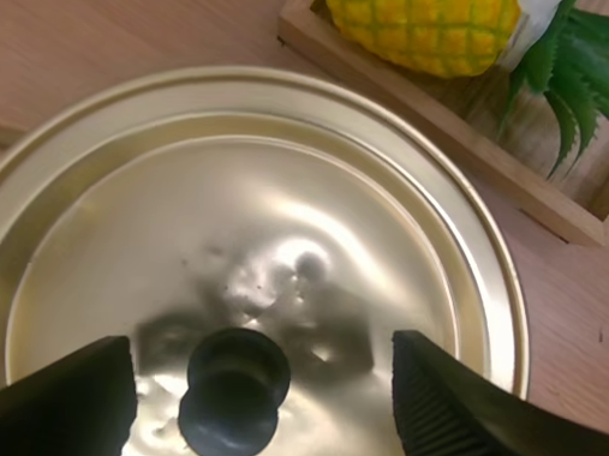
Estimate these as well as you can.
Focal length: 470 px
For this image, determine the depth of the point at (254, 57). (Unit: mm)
Approximately 197 millimetres.
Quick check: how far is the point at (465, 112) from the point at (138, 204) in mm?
Approximately 137 millimetres.
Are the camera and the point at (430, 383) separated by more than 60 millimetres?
Yes.
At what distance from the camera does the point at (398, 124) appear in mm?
Approximately 131 millimetres.
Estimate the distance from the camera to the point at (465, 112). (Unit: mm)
Approximately 196 millimetres.
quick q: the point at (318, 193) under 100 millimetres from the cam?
No.
